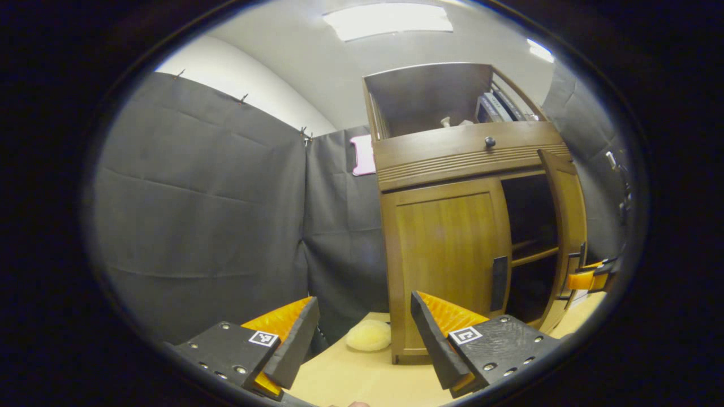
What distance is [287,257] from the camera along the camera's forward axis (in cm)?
82.5

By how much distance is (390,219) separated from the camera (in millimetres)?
380

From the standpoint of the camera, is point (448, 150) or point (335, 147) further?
point (335, 147)

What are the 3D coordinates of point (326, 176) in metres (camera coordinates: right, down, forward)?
(-0.205, -0.205, 1.052)

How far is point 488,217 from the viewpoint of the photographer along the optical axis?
29.5 cm

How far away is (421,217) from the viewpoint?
353mm

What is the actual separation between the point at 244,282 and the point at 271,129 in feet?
3.33

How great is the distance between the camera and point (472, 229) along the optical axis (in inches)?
12.06

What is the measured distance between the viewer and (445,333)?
73 millimetres

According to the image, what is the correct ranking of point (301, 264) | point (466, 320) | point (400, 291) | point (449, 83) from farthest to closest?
point (301, 264) > point (449, 83) > point (400, 291) > point (466, 320)

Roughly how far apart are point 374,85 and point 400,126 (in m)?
0.27

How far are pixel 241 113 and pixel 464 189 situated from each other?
1.19 m

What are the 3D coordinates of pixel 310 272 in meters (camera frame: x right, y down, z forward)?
(-0.285, 0.422, 0.924)

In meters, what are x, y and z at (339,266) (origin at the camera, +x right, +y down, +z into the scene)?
(-0.116, 0.362, 0.906)

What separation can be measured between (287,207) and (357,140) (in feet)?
2.10

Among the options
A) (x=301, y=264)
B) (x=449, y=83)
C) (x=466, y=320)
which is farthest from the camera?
(x=301, y=264)

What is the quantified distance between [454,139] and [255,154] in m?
0.94

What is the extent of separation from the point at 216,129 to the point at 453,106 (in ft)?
4.01

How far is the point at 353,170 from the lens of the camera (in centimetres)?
102.6

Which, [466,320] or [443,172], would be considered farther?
[443,172]

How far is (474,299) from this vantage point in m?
0.28

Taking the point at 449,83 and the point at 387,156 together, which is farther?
the point at 449,83

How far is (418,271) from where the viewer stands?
1.102 feet
